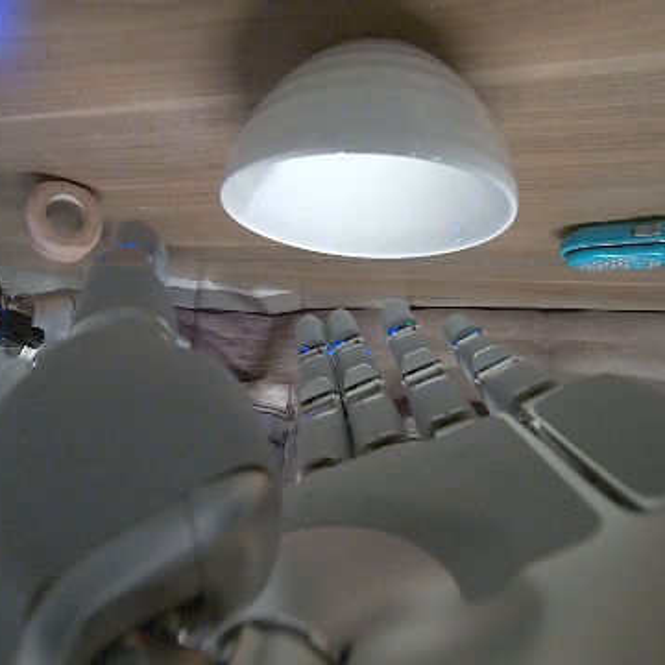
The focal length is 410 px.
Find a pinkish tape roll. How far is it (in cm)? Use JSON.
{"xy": [63, 213], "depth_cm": 38.4}
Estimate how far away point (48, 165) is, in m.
0.341
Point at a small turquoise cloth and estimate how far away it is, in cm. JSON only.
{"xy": [625, 242], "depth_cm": 34.0}
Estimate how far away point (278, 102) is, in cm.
15.8
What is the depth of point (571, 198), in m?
0.312
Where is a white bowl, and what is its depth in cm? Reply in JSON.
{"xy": [368, 148], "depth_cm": 13.7}
